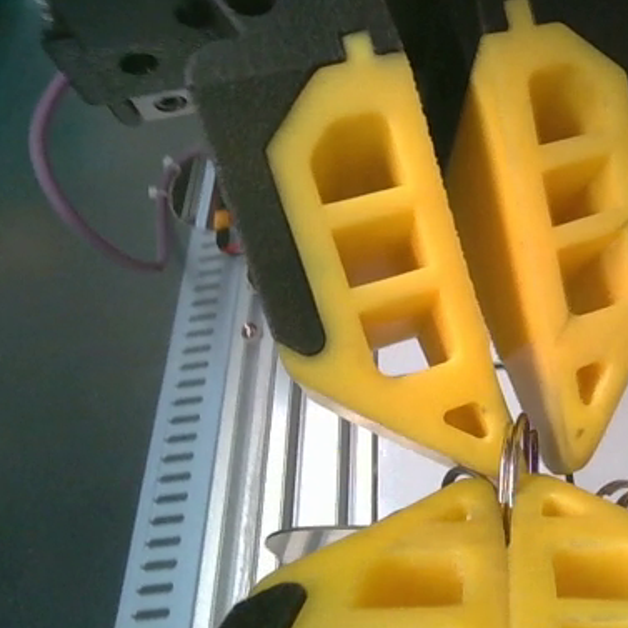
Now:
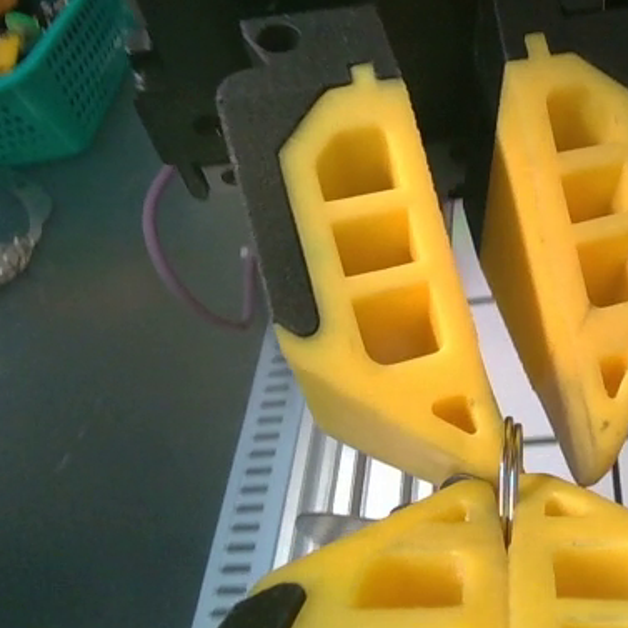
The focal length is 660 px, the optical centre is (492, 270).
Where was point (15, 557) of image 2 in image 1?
out of view
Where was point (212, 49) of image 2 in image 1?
moved
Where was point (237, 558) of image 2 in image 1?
[167, 508]
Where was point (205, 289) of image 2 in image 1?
[112, 232]
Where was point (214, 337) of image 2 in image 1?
[125, 283]
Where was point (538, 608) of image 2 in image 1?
on the gripper
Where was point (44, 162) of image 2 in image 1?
out of view
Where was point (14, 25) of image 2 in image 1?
out of view
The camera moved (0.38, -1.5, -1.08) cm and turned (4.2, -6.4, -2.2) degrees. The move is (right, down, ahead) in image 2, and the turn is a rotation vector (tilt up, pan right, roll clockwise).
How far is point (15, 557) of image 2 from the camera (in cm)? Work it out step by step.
Same point in image 1: out of view, so can't triangulate
Depth ≈ 38.9 cm
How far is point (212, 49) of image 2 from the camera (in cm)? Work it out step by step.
Same point in image 1: it moved, so can't triangulate
Depth ≈ 10.7 cm
